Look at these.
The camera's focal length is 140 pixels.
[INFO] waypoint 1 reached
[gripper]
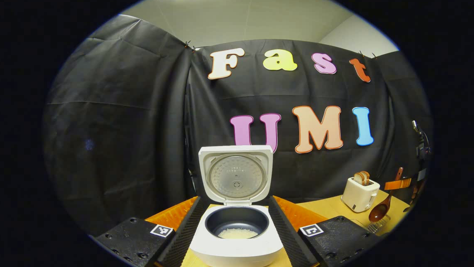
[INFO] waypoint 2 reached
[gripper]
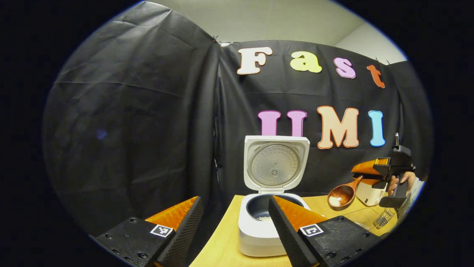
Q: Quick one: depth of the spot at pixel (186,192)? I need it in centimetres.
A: 57.8 centimetres
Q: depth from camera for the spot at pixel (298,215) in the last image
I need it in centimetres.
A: 8.9 centimetres
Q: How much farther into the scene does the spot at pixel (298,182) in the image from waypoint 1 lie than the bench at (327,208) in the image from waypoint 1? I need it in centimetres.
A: 23.6 centimetres
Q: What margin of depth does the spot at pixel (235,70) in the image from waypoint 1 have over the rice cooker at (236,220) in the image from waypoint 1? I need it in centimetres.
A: 42.6 centimetres
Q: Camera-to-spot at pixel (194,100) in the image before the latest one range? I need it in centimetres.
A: 80.9 centimetres
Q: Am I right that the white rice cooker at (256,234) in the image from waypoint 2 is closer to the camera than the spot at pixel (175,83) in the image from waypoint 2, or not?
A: Yes
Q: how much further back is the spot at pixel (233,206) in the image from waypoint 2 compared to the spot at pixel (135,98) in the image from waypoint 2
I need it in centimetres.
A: 27.3 centimetres
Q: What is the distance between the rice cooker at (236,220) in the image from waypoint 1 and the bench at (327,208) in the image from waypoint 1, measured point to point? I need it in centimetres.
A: 49.5 centimetres
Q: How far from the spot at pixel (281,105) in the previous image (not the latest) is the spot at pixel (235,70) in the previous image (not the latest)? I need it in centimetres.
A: 41.9 centimetres
